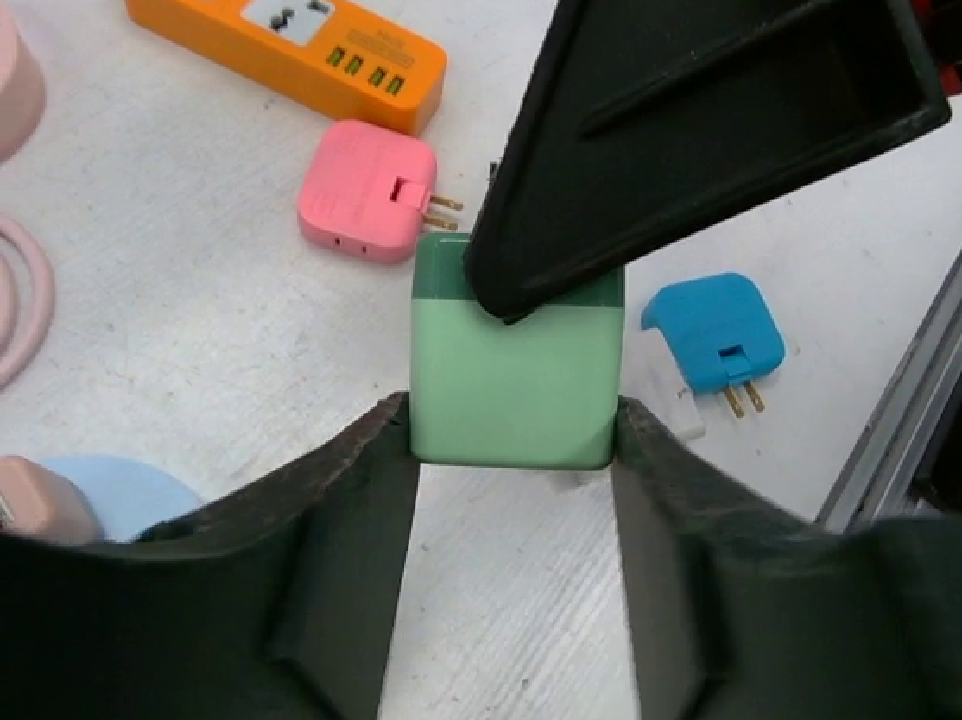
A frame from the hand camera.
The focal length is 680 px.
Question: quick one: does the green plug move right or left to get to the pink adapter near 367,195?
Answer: left

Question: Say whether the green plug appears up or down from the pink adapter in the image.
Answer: down

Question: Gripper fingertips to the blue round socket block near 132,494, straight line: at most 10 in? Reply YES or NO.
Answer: YES.

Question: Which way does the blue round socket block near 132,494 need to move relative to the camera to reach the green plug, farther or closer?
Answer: closer

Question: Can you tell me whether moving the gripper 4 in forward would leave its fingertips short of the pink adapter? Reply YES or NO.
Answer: YES.

